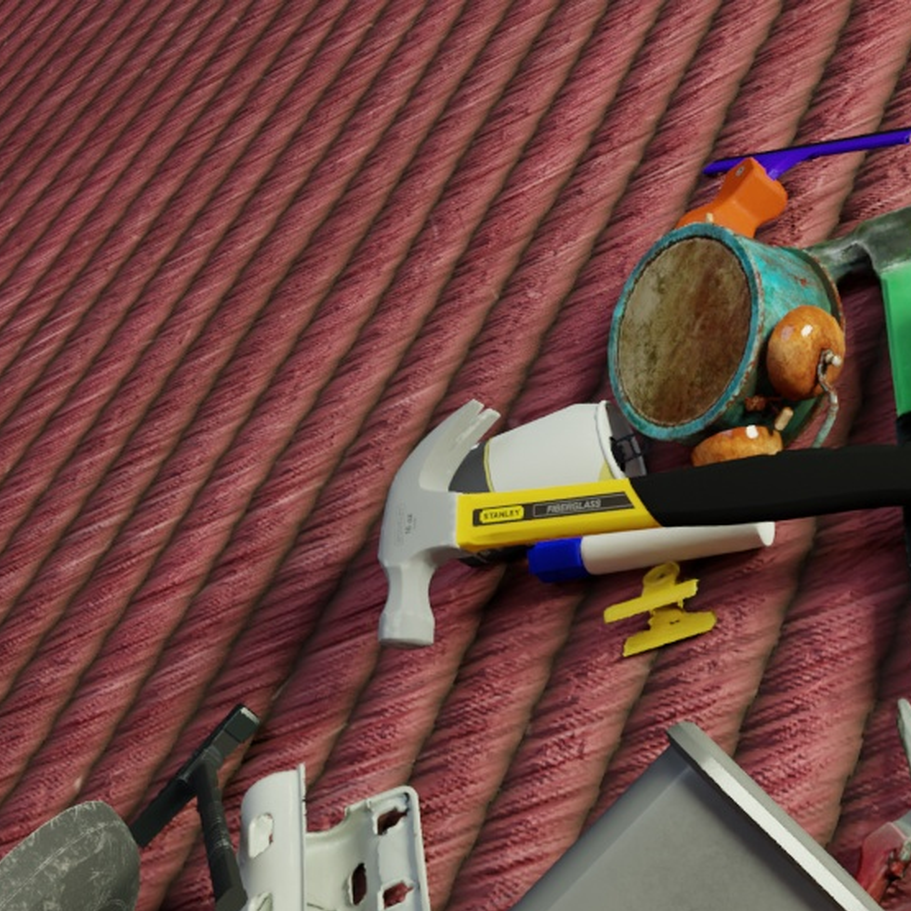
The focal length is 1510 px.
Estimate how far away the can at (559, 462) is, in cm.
83.4
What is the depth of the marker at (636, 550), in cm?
79.1
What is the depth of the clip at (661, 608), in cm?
76.2
